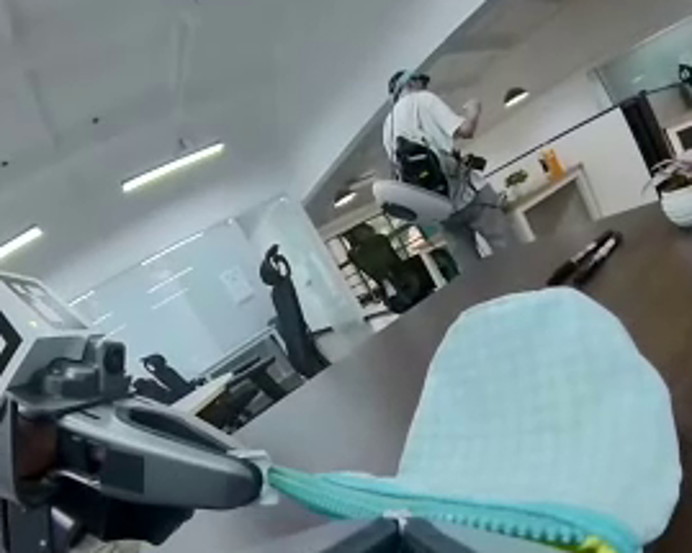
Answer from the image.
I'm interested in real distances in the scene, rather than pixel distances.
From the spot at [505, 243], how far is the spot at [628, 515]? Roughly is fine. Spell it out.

seven feet

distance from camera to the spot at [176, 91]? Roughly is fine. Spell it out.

fourteen feet

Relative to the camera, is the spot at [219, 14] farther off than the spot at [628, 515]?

yes

